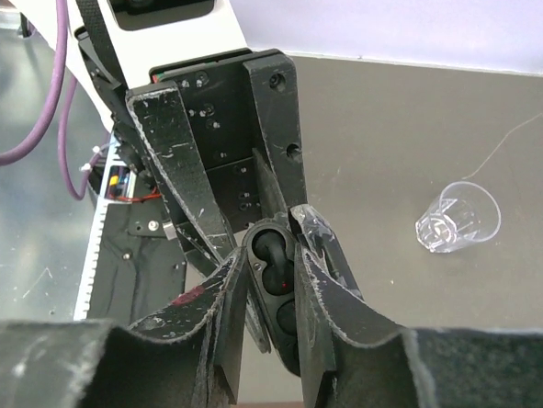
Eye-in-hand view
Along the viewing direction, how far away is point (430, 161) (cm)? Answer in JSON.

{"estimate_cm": 59}

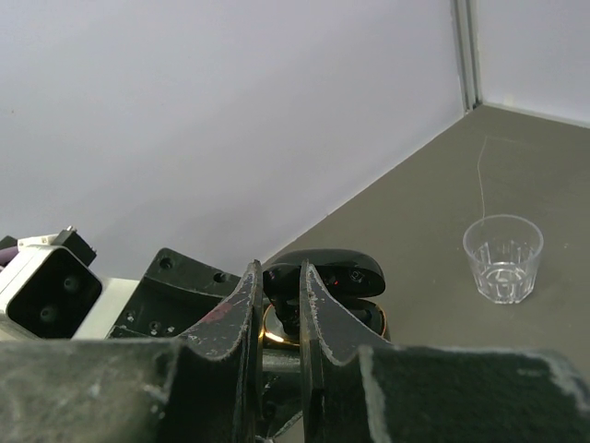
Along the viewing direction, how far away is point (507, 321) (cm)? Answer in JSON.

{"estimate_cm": 44}

